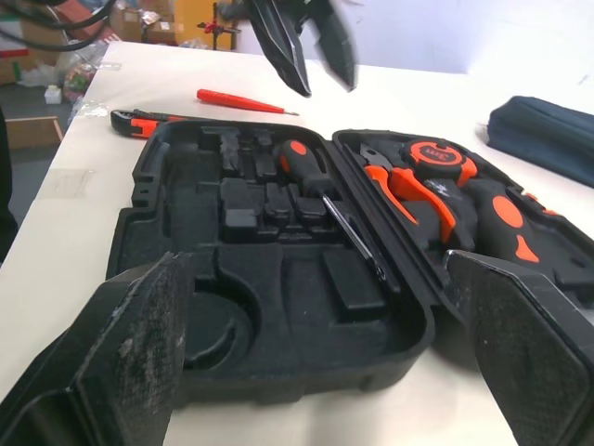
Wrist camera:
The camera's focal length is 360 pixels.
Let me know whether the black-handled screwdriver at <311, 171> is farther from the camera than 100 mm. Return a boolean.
true

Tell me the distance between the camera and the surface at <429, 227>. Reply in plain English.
The z-distance from the camera to the surface at <429, 227> is 241 mm.

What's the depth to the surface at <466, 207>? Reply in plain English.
Seen from the camera, the surface at <466, 207> lies at a depth of 260 mm.

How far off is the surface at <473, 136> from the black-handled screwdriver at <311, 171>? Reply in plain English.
The segment joining the black-handled screwdriver at <311, 171> and the surface at <473, 136> has a length of 333 mm.

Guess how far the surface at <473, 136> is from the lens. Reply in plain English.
The distance between the lens and the surface at <473, 136> is 497 mm.

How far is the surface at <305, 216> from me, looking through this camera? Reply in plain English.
The surface at <305, 216> sits 228 mm from the camera.

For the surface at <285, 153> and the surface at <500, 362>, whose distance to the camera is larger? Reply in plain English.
Out of the surface at <285, 153> and the surface at <500, 362>, the one further from the camera is the surface at <285, 153>.

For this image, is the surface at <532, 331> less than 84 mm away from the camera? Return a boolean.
true

